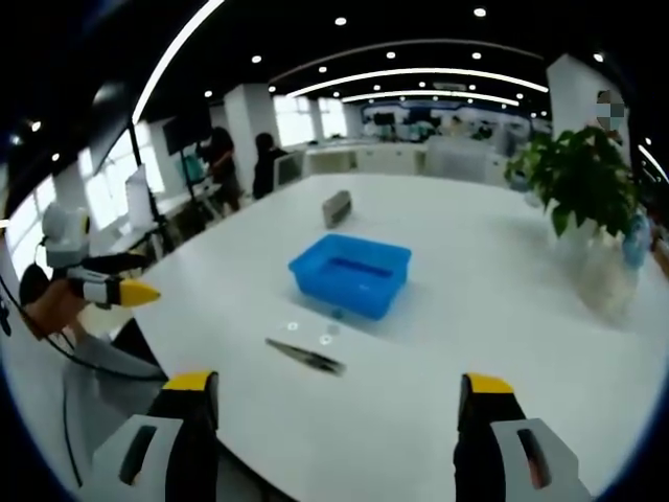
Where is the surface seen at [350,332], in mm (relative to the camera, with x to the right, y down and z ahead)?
(18, 90, 290)

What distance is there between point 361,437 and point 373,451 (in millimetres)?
20

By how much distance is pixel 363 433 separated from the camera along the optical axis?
0.174 metres

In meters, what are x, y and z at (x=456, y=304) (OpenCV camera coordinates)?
(0.180, 0.060, 0.297)

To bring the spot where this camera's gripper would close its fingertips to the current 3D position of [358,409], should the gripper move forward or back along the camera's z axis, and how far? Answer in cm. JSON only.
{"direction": "forward", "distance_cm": 7.3}

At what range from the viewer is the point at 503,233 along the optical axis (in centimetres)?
44.4

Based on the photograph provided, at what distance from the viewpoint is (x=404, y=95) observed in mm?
4054

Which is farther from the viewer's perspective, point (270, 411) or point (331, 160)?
point (331, 160)

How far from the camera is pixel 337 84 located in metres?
3.856

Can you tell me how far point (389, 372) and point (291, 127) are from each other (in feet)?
17.099

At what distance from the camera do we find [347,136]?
15.944 ft

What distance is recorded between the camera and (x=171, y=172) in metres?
2.639

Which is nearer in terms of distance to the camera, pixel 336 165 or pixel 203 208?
pixel 203 208

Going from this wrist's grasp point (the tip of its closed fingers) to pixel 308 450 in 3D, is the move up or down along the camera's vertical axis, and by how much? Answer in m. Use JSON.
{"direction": "down", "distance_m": 0.123}

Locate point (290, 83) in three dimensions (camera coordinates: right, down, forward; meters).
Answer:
(-0.935, -3.632, 3.232)

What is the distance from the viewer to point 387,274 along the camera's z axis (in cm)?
37.4

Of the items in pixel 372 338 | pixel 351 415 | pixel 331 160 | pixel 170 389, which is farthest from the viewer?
pixel 331 160

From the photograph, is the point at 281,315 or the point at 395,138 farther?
the point at 395,138

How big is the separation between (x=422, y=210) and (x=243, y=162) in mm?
3594

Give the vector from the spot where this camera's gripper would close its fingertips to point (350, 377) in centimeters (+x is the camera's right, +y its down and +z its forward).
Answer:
(1.2, 6.7, 10.8)

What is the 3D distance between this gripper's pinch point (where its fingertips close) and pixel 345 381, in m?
0.127

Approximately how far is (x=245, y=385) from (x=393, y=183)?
88.9cm

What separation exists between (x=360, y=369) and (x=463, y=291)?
210 millimetres

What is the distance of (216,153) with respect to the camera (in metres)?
1.942

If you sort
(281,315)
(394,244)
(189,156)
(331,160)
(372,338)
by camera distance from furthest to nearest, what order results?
1. (331,160)
2. (189,156)
3. (394,244)
4. (281,315)
5. (372,338)

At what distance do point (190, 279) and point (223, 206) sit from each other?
7.070ft

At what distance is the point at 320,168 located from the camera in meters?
3.320
